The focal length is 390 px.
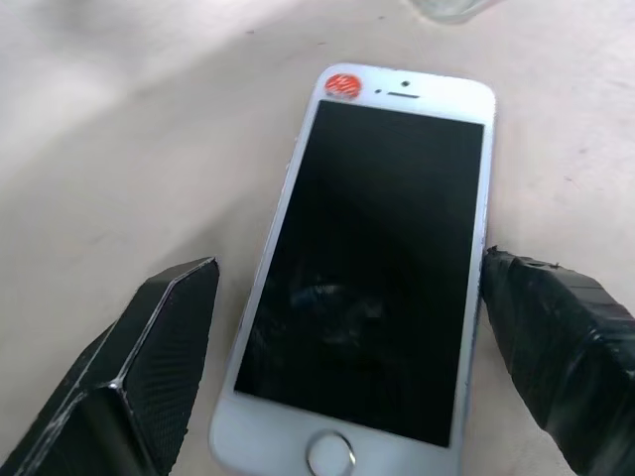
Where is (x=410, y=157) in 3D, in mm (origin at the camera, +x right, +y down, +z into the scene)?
(26, -22, 105)

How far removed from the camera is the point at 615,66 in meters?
0.123

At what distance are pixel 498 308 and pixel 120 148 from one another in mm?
118

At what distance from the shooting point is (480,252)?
9.4cm

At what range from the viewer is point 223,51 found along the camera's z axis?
137 millimetres

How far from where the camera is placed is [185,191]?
11.7 cm

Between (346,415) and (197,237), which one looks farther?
(197,237)

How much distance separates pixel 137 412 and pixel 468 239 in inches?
3.10

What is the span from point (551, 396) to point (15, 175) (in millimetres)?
153

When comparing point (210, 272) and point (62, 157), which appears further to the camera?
point (62, 157)

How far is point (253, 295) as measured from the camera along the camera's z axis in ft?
0.308

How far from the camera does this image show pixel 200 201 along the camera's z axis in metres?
0.115

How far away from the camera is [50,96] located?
132 mm

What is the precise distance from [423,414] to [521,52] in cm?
11.8

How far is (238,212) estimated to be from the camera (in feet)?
0.371

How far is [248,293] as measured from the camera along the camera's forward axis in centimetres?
10.5

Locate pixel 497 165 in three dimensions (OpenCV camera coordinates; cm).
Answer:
(5.4, -2.1, 11.2)

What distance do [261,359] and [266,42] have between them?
0.355 feet

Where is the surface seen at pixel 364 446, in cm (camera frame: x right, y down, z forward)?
(1.1, 4.3, 8.0)

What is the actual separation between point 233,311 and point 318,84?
7.0 centimetres

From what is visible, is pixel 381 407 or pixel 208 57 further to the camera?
pixel 208 57
